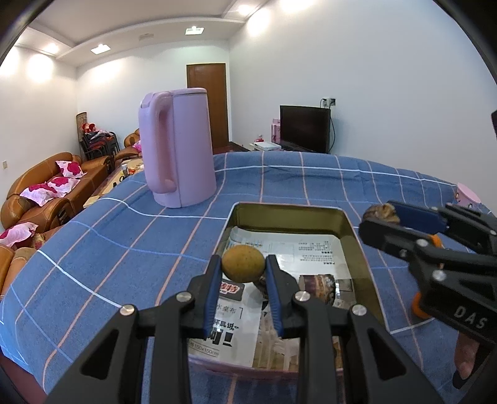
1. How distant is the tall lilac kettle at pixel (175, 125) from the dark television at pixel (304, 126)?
170.6 centimeters.
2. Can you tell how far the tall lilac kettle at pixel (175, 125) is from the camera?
26.9 centimeters.
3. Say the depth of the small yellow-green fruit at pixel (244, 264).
10.7 centimeters.
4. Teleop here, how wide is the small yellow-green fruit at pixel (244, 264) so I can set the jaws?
2.6 centimeters.
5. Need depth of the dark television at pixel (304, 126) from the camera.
165.4 centimeters.
